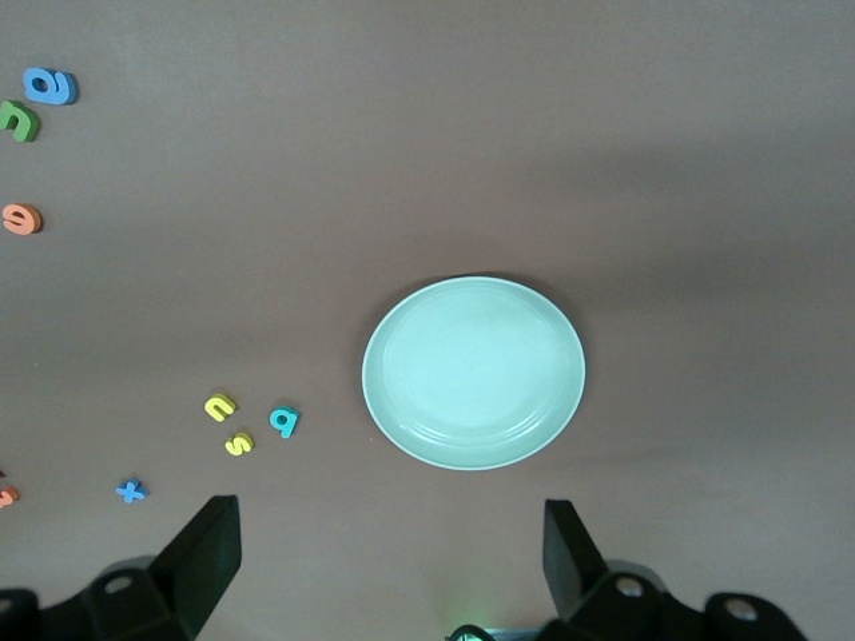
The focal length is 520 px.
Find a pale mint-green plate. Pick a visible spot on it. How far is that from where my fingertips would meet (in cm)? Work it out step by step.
Where the fingertips would meet: pixel (396, 510), depth ≈ 16.4 cm
Pale mint-green plate: pixel (473, 366), depth ≈ 47.9 cm
Ahead = object depth − fingertip depth = 47.9 − 16.4 = 31.5 cm
Right of the fingertips ≈ 5.0 cm
Down from the fingertips ≈ -1.9 cm
Straight-line distance = √(ahead² + right² + down²) = √(31.5² + 5.0² + (-1.9)²) = 32.0 cm
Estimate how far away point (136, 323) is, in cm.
47.5
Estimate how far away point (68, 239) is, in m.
0.443
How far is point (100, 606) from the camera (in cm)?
9.8
